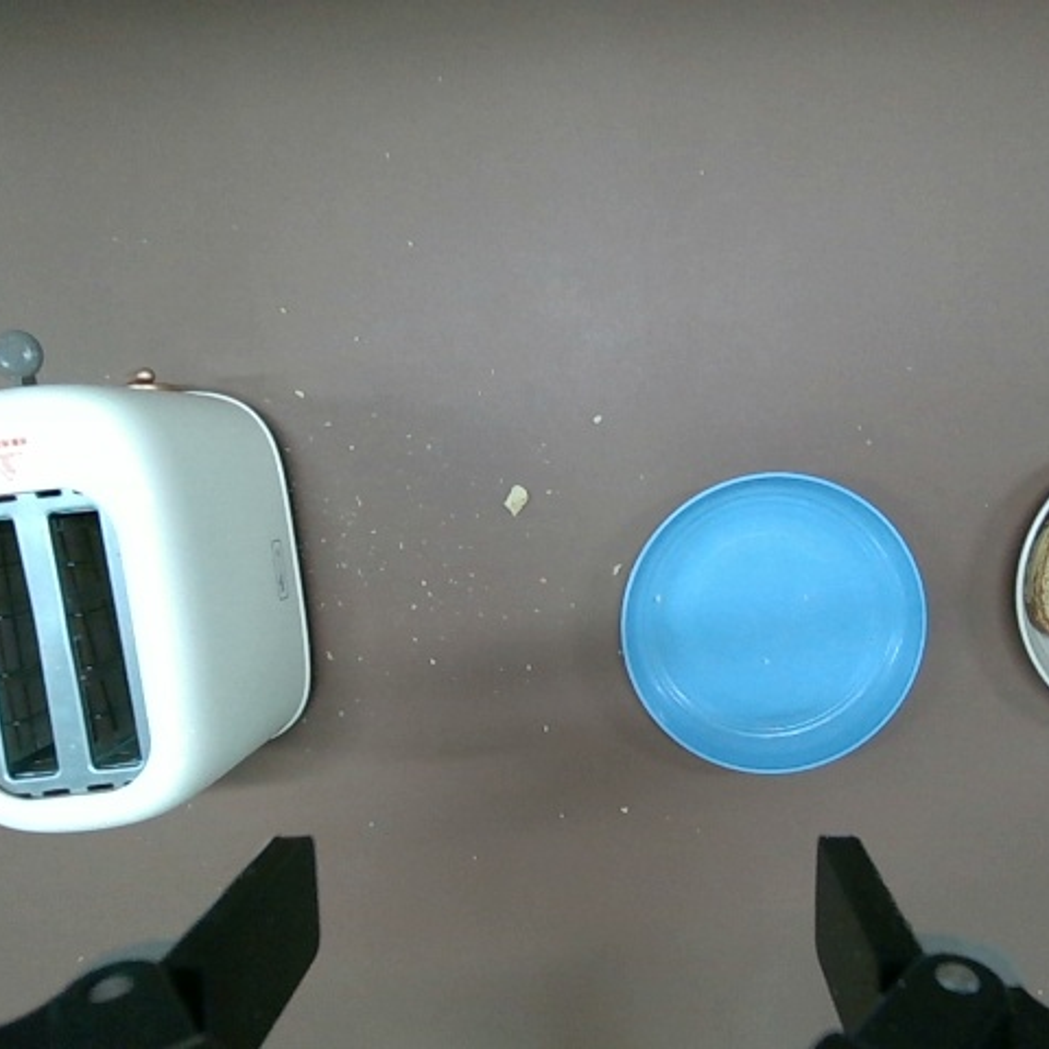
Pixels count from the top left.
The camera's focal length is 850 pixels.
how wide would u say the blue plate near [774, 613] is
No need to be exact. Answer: approx. 0.20 m
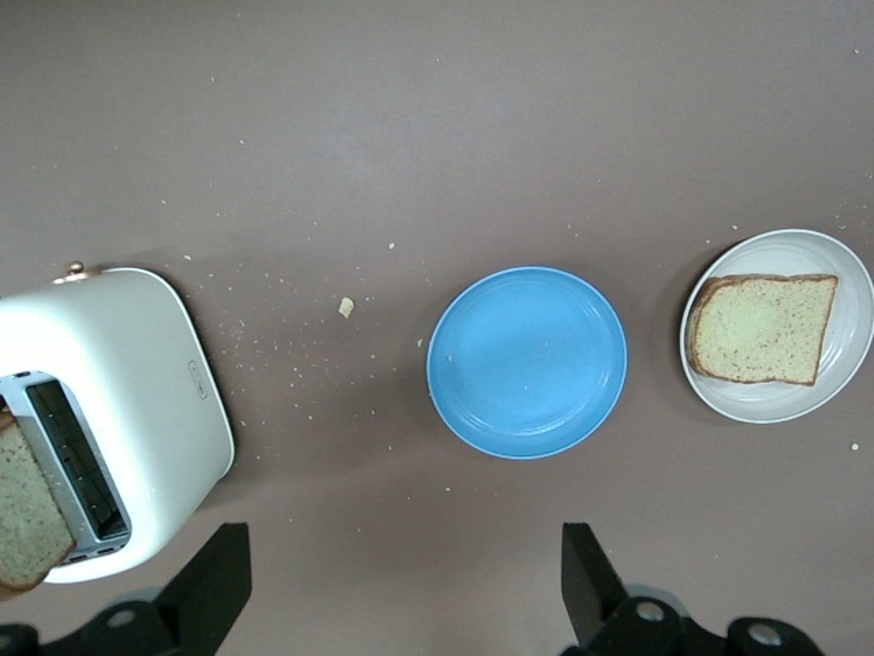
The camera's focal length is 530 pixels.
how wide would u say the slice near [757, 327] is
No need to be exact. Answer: approx. 0.14 m
